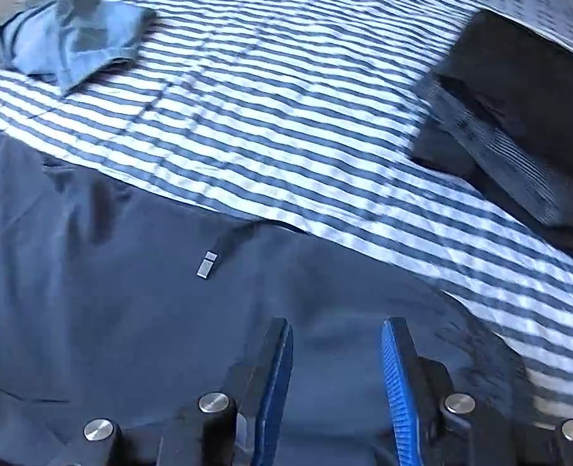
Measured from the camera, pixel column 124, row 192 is 32.9 cm away.
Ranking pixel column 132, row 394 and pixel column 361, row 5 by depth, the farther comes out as pixel column 361, row 5.
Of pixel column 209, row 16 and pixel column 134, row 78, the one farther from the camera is pixel column 209, row 16.
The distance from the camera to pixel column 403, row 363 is 9.1 cm.
